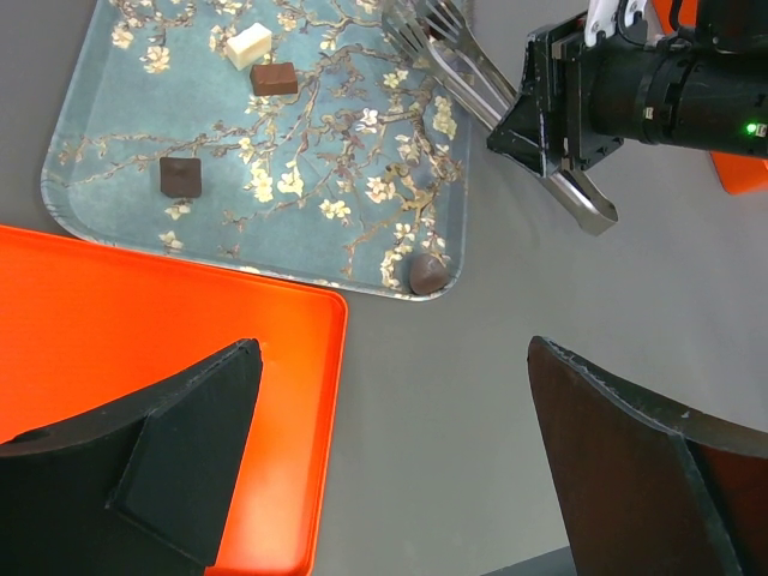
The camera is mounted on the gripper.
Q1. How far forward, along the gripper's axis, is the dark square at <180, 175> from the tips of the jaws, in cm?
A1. approx. 18.9 cm

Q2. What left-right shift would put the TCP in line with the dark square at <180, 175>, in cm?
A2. left by 15.0 cm

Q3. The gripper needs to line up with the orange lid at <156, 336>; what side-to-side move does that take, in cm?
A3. left by 16.0 cm

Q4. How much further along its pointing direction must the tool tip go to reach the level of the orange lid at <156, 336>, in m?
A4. approx. 0.095 m

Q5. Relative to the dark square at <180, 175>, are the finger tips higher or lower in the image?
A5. lower

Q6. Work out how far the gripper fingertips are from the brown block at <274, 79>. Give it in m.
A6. approx. 0.303 m

